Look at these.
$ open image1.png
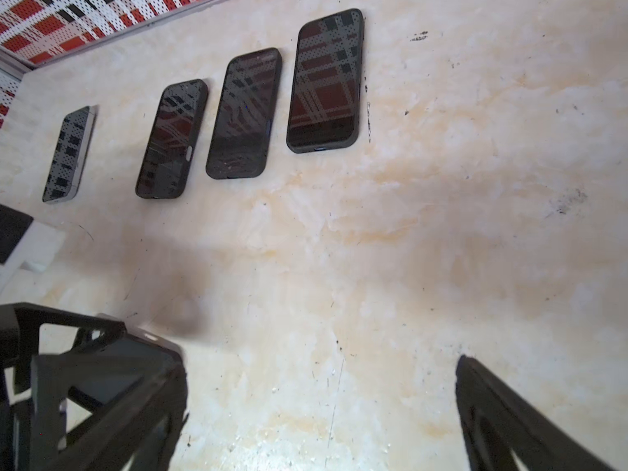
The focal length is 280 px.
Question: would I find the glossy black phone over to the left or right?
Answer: left

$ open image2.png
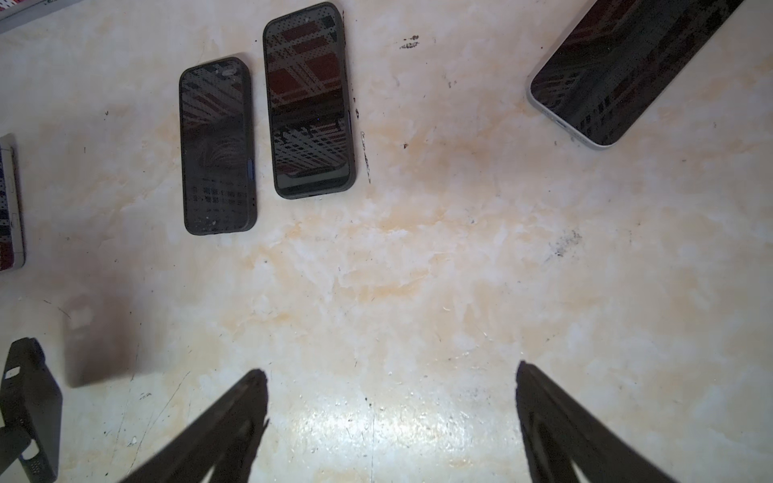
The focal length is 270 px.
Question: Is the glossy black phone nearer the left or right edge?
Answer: left

